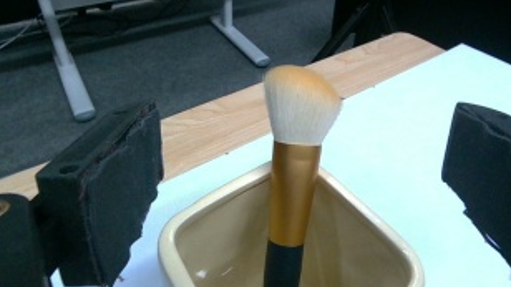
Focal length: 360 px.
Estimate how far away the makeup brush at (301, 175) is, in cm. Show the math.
Real size ≈ 9.0 cm
Opposite edges: (301, 271), (302, 69)
Size in pixels = √((302 - 301)² + (271 - 69)²) = 202 px
Depth = focal length · real size / size in pixels = 360 · 9.0 / 202 = 16.0 cm
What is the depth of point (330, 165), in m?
0.32
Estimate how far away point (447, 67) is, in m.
0.47
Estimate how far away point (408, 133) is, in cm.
36.4
